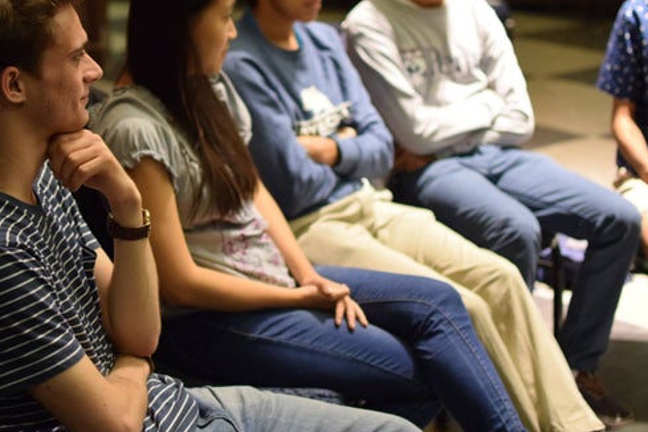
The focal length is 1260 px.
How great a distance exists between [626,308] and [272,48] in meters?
1.60

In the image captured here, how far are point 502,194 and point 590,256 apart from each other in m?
0.26

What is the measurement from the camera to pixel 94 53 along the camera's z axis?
644 cm

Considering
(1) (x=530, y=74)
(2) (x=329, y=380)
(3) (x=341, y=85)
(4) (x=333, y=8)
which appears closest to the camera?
(2) (x=329, y=380)

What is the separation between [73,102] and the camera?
66.1 inches

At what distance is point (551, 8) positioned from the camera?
1000cm

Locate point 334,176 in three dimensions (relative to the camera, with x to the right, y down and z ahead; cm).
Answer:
(2, -9, 285)

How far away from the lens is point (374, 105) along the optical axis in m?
3.28

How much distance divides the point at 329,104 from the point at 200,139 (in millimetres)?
743

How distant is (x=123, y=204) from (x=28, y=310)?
0.28 metres

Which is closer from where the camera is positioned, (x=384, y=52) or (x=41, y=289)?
(x=41, y=289)

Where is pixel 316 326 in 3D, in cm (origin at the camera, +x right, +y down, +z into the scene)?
(-1, 20, 233)

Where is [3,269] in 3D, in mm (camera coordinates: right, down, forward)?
(-397, 67, 1549)

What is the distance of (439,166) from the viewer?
10.6ft

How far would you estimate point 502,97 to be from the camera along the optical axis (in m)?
3.40

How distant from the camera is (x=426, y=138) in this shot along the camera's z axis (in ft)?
10.5

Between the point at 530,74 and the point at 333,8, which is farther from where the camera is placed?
the point at 333,8

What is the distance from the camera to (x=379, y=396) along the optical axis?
2356mm

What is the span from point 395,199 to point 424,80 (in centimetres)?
32

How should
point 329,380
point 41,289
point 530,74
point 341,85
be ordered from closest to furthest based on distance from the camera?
point 41,289 < point 329,380 < point 341,85 < point 530,74

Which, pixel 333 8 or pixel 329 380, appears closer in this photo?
pixel 329 380

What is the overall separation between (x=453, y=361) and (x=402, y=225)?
57 centimetres

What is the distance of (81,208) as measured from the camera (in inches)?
85.2
